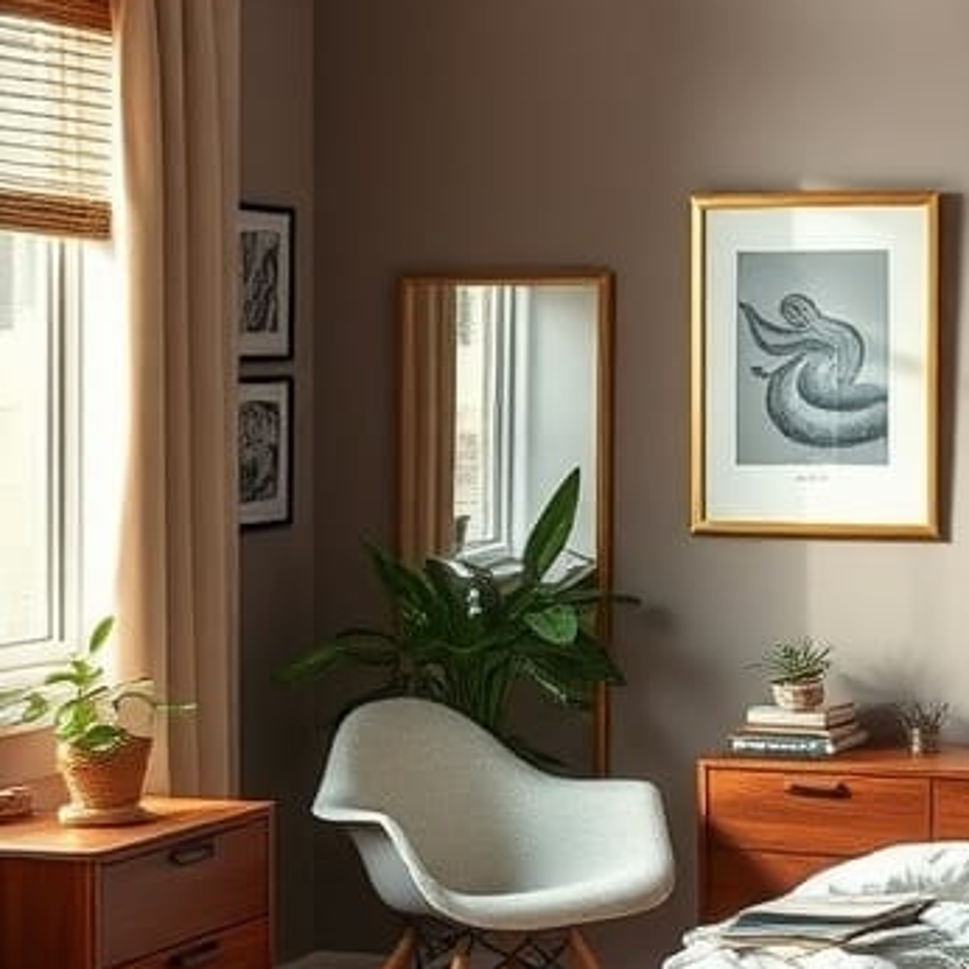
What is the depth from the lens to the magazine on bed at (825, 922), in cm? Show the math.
Edge pixels: (720, 930), (920, 921)
True size across the view ~ 27.7 cm
Size in pixels = sqrt((920 - 720)**2 + (930 - 921)**2) = 200 px
Focal length ~ 2800 px
Depth = focal length * true size / size in pixels = 2800 * 27.7 / 200 = 387.8 cm
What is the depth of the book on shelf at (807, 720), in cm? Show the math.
Edge pixels: (744, 720), (856, 717)
True size across the view ~ 22.8 cm
Size in pixels = sqrt((856 - 744)**2 + (720 - 717)**2) = 112 px
Depth = focal length * true size / size in pixels = 2800 * 22.8 / 112 = 570.0 cm
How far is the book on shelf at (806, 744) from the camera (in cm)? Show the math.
Edge pixels: (728, 746), (867, 741)
True size across the view ~ 28.3 cm
Size in pixels = sqrt((867 - 728)**2 + (746 - 741)**2) = 139 px
Depth = focal length * true size / size in pixels = 2800 * 28.3 / 139 = 570.1 cm
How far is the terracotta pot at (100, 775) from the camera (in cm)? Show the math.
Edge pixels: (58, 763), (151, 763)
True size across the view ~ 16.2 cm
Size in pixels = 151 - 58 = 93 px
Depth = focal length * true size / size in pixels = 2800 * 16.2 / 93 = 487.7 cm
